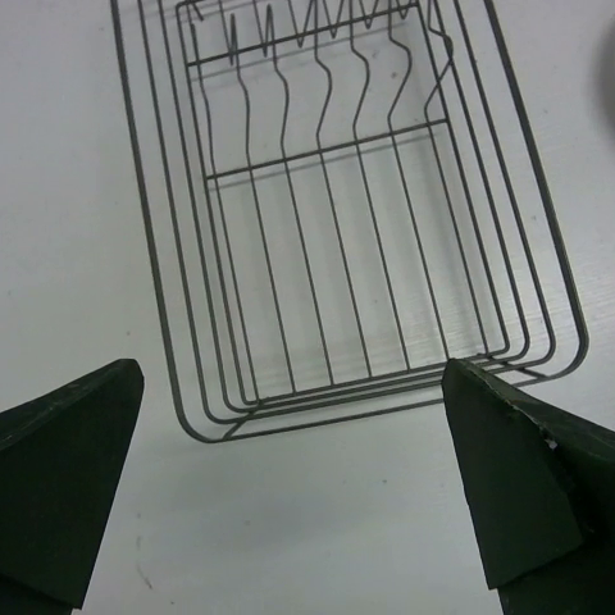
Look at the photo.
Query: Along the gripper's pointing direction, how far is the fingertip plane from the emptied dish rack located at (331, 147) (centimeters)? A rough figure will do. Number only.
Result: 30
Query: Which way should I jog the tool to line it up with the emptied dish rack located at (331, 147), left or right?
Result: right
